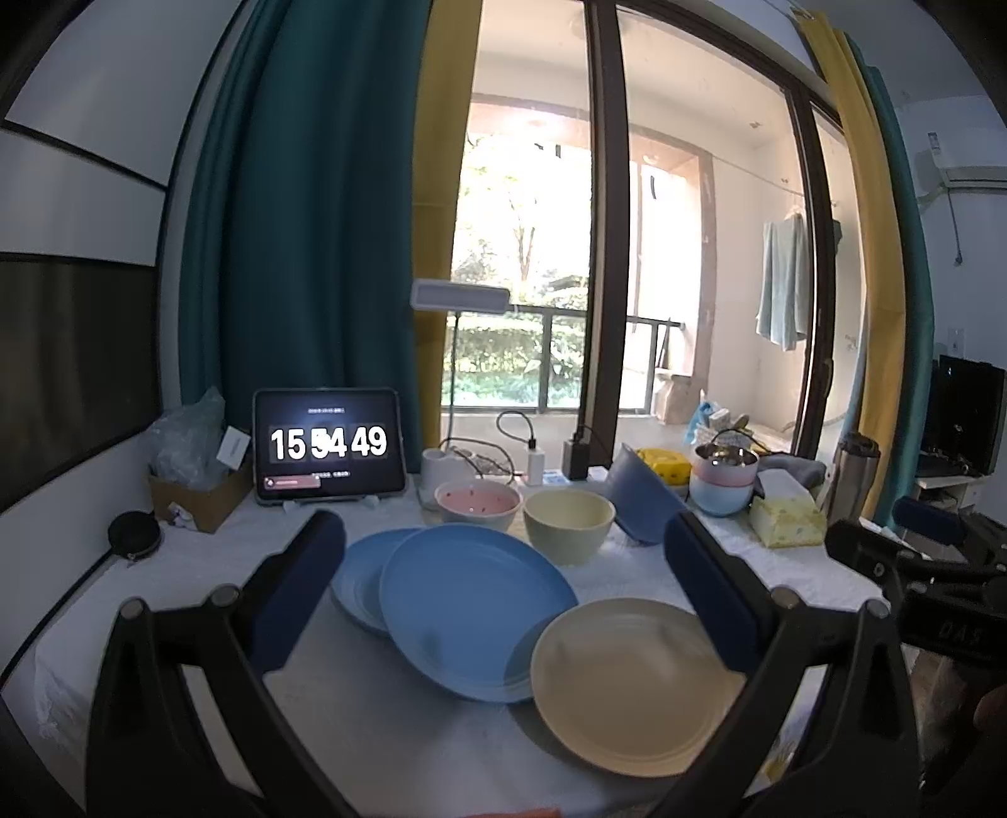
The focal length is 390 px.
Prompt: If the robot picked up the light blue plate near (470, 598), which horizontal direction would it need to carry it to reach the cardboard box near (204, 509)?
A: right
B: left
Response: B

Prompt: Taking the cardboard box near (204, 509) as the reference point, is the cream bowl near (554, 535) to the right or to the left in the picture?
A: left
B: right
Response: B

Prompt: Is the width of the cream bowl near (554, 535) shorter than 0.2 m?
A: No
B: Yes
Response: B

